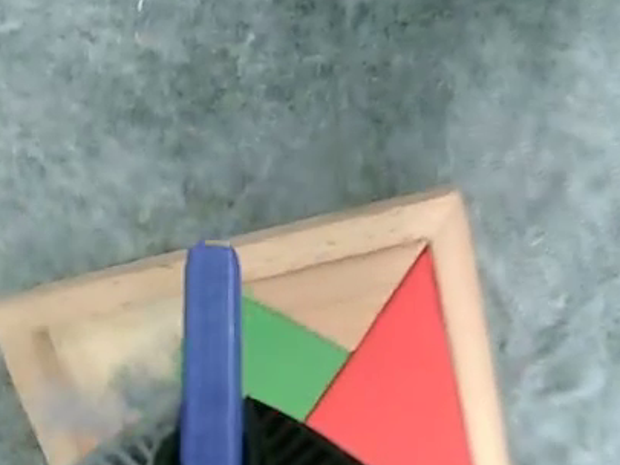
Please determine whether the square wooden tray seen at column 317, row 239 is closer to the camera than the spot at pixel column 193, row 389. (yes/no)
No
